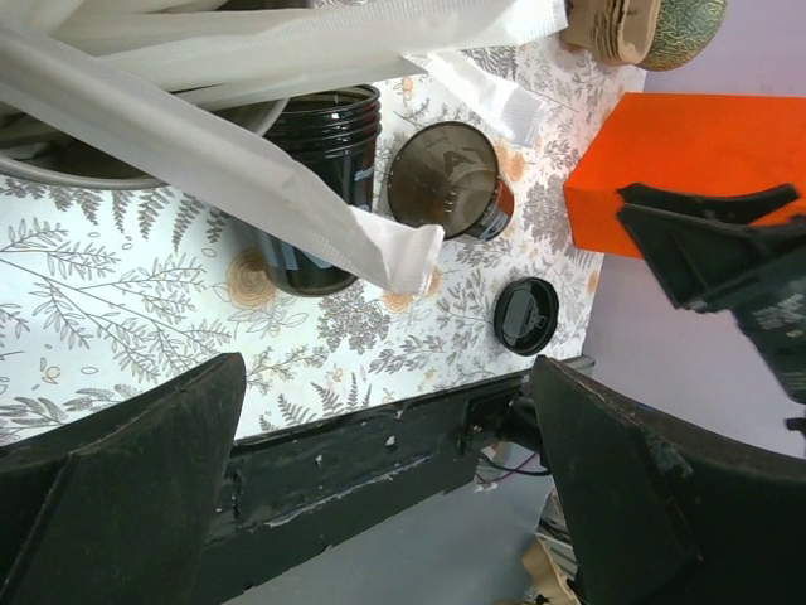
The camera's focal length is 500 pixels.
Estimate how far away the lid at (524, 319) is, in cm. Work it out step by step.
Real span ≈ 9.0 cm
Endpoints: (514, 352), (538, 279)
Span in the image = √((538 - 514)² + (352 - 279)²) = 77 px
Distance from the camera = focal length × real span / span in the image = 500 × 9.0 / 77 = 58.4 cm
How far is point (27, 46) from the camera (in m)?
0.115
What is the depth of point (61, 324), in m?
0.243
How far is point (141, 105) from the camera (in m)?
0.107
